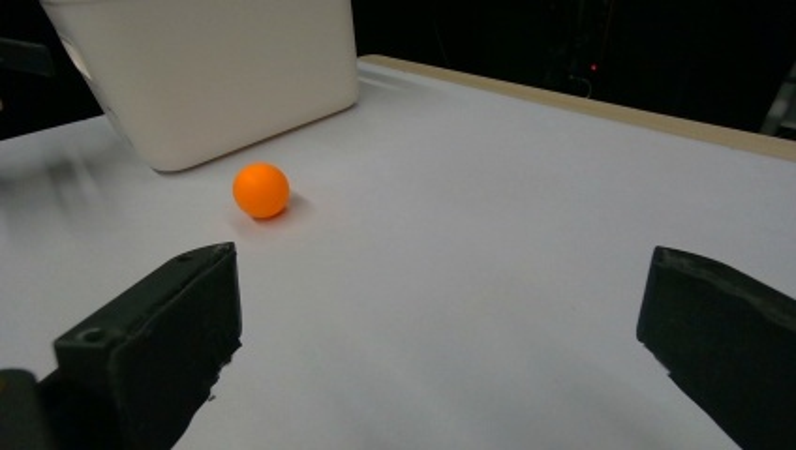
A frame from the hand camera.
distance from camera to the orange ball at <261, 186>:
28.6 cm.
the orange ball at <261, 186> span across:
3.7 cm.
